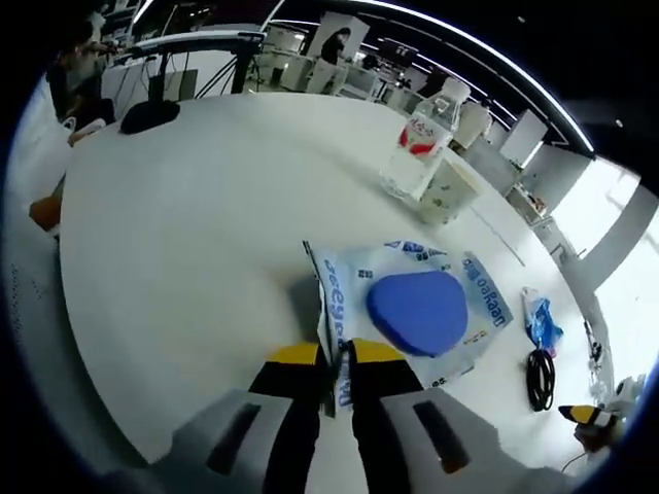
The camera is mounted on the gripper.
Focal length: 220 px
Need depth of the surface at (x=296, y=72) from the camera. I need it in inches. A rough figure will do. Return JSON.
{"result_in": 120}

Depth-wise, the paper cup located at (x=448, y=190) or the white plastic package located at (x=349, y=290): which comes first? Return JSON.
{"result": "white plastic package"}

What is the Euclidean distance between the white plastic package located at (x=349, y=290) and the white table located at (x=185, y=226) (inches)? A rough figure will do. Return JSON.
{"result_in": 5}

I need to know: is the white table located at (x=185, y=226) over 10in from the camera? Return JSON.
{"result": false}

